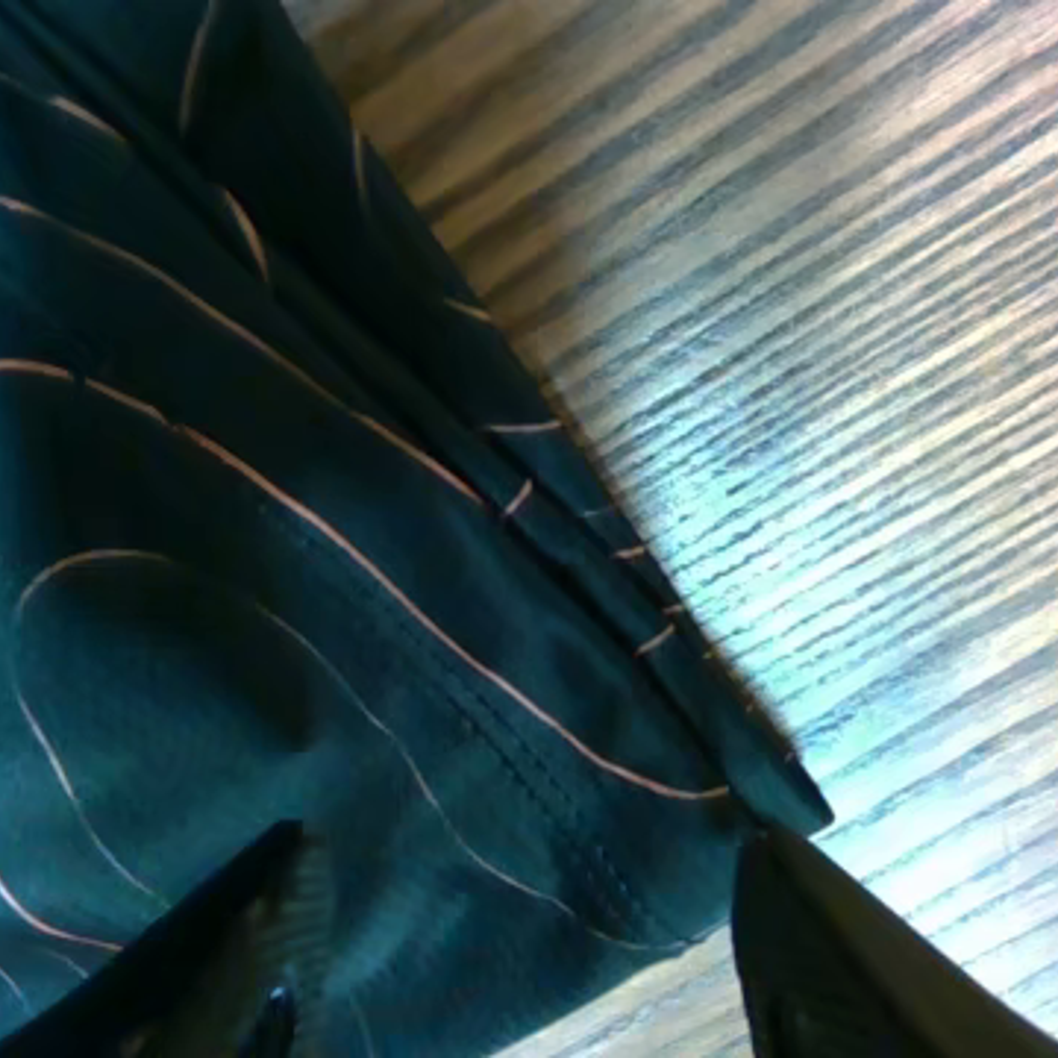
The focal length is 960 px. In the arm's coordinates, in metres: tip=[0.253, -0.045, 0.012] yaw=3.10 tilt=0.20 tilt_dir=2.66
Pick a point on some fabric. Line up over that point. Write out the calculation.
Fabric: at (121, 562)
Spot straight below the gripper: (502, 755)
Gap right in the picture ≈ -0.037 m
Gap up in the picture ≈ 0.027 m
Picture right, in the arm's axes = (cos(yaw), sin(yaw)) = (cos(3.10), sin(3.10)) = (-0.999, 0.042)
Picture up, in the arm's axes = (-sin(yaw), cos(yaw)) = (-0.042, -0.999)
Move = gap right * picture right + gap up * picture up = -0.037 * (-0.999, 0.042) + 0.027 * (-0.042, -0.999) = (0.036, -0.029) m
Target = tip + move = (0.253, -0.045) + (0.036, -0.029) = (0.289, -0.074) m
Length of the move = sqrt(0.036^2 + (-0.029)^2) = 0.046 m
Lined up to begin with (within 0.02 m)? 0.046 >= 0.02, so no
